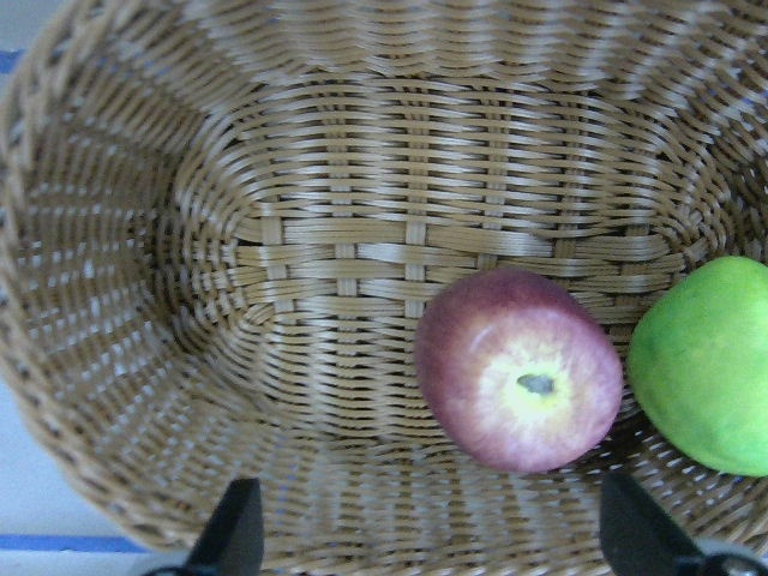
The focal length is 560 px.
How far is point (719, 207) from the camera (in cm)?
23.9
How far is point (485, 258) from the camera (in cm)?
24.0
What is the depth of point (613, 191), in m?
0.234
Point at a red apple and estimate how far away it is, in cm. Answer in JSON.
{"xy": [519, 371], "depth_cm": 18.1}
